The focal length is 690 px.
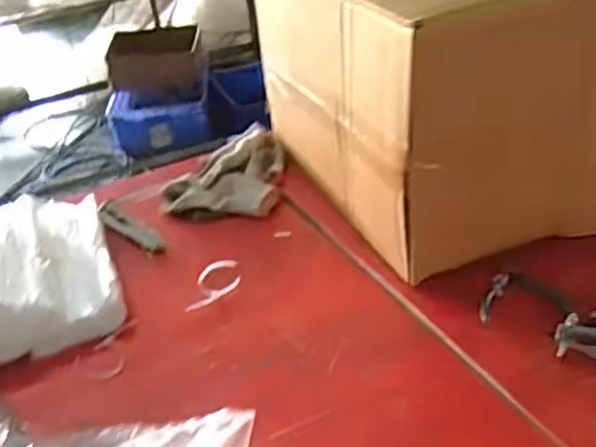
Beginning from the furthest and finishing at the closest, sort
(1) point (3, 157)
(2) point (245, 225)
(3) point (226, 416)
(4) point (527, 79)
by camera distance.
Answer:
(1) point (3, 157) → (2) point (245, 225) → (4) point (527, 79) → (3) point (226, 416)

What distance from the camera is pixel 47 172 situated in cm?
242.7

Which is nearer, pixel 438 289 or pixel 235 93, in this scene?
pixel 438 289

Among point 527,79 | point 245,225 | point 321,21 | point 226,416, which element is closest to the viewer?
point 226,416

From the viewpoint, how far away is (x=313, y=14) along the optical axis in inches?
32.95

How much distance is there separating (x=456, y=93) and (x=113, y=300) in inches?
17.35

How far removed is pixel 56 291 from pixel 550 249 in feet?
1.892

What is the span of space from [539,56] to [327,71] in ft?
0.802

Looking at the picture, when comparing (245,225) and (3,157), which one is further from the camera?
(3,157)

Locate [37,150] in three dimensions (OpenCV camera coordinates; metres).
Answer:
(-1.023, -0.288, 2.651)

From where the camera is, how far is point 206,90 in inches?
104.83

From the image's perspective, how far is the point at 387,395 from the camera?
0.695 m

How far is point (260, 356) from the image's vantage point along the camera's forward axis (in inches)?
29.75

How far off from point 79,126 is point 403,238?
2172 millimetres

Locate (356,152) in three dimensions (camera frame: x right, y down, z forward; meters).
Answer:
(0.069, -0.084, 0.832)

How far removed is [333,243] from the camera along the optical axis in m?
0.899

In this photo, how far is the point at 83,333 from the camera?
2.546ft

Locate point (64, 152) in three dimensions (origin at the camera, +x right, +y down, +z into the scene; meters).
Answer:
(-0.872, -0.266, 2.529)

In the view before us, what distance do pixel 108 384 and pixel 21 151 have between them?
2.194m

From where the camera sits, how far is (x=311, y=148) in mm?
972

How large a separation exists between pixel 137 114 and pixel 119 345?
1.810 meters

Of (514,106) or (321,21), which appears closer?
(514,106)

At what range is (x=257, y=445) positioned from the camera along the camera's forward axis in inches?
25.65
